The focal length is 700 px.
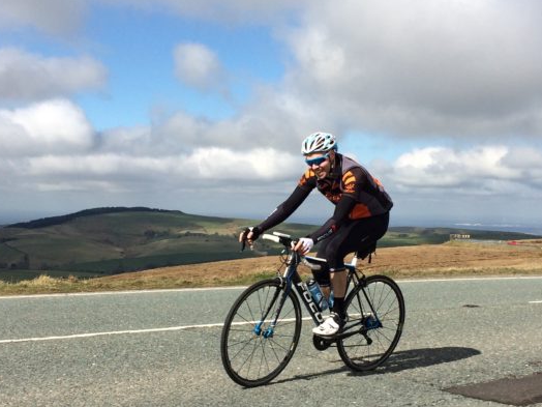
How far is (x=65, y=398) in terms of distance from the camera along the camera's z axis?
5.86 metres

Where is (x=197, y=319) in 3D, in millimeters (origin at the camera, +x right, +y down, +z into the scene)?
(-1087, 1713, 10204)

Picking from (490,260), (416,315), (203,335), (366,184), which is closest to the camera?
(366,184)

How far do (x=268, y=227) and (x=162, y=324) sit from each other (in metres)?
3.62

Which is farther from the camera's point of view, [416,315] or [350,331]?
[416,315]

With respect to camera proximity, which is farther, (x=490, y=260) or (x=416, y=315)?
(x=490, y=260)

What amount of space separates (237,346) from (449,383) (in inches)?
82.2

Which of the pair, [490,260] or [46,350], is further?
[490,260]

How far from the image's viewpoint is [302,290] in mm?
6940

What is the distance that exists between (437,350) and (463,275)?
39.1 feet

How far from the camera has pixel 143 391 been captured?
613 cm

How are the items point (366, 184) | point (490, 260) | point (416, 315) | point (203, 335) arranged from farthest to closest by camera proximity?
point (490, 260) → point (416, 315) → point (203, 335) → point (366, 184)

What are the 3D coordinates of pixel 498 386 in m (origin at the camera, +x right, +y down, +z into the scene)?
(2.15, 1.74, 6.55)

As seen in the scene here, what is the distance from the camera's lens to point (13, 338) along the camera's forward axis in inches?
335

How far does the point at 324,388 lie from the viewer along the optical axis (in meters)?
6.43

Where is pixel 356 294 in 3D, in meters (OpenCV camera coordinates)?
(0.89, 0.96, 7.29)

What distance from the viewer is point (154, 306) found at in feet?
38.3

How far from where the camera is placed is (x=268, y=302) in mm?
6722

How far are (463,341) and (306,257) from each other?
3089mm

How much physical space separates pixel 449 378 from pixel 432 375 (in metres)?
0.19

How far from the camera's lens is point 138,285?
1692cm

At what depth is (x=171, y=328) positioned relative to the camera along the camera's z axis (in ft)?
30.7

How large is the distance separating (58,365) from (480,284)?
38.0 feet
